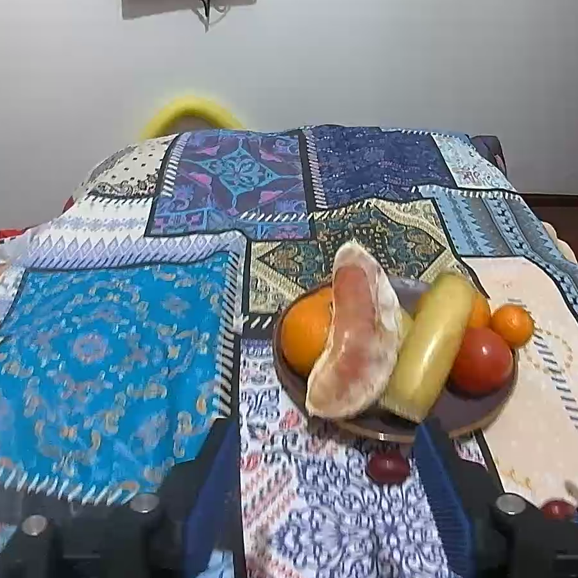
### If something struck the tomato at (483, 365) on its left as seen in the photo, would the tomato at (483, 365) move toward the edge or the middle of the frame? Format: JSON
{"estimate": "the edge"}

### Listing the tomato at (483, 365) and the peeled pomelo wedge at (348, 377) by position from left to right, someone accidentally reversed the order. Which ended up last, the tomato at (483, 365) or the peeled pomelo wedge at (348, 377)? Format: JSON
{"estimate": "the peeled pomelo wedge"}

